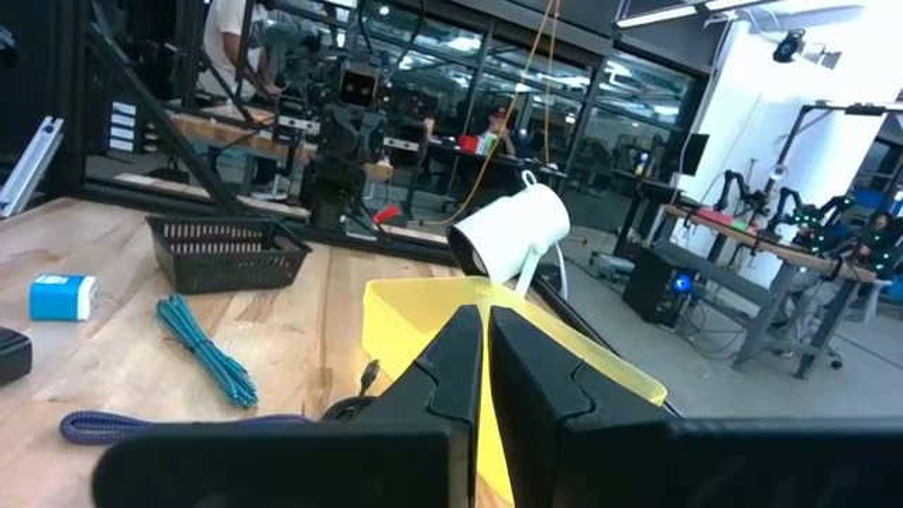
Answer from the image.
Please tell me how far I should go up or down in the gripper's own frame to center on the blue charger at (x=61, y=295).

down: 0.112 m

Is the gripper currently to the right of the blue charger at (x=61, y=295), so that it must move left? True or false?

true

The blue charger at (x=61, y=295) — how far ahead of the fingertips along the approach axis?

roughly 0.245 m

